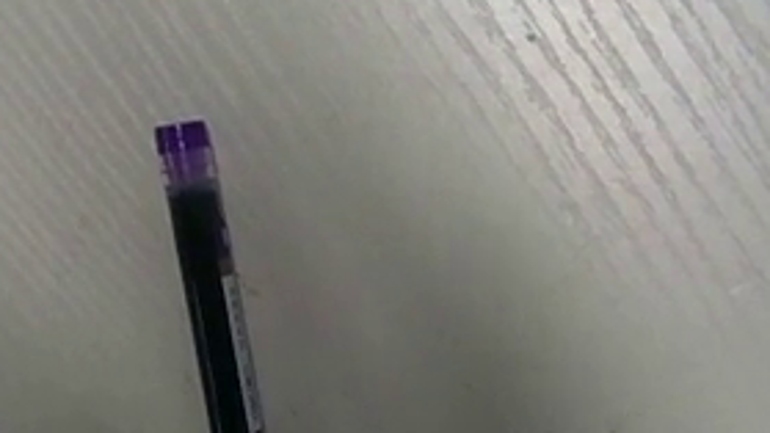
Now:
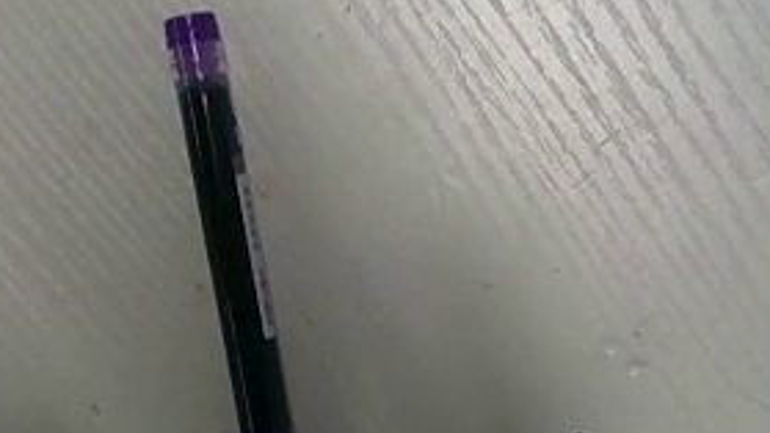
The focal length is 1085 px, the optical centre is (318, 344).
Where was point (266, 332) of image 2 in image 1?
[251, 426]
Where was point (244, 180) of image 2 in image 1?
[230, 281]
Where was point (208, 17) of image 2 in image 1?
[198, 126]
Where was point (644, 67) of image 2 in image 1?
[624, 176]
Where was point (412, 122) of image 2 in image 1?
[396, 225]
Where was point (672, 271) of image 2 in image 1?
[649, 373]
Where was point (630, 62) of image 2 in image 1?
[610, 170]
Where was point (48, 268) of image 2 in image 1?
[45, 356]
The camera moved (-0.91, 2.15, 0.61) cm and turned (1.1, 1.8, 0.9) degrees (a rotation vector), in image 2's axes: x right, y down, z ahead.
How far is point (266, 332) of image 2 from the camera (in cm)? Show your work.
In image 1: (251, 426)
Lens distortion: small
Corrected for the turn = (251, 426) rotated by (-1.1, -1.8, -0.9) degrees = (218, 449)
Disparity in y = 449 - 332 = 117 px
Pixels from centre = 449 - 344 = 105 px
Depth = (focal length * move down - pixels from centre * move ahead) / disparity = (1085 * 2.15 - 105 * 0.61) / 117 = (2332.75 - 64.05) / 117 = 2268.7 / 117 = 19.4 cm
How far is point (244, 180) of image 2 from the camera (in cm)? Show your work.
In image 1: (230, 281)
Lens distortion: small
Corrected for the turn = (230, 281) rotated by (-1.1, -1.8, -0.9) degrees = (195, 303)
Disparity in y = 303 - 180 = 123 px
Pixels from centre = 303 - 344 = -41 px
Depth = (focal length * move down - pixels from centre * move ahead) / disparity = (1085 * 2.15 - (-41) * 0.61) / 123 = (2332.75 - (-25.01)) / 123 = 2357.76 / 123 = 19.2 cm
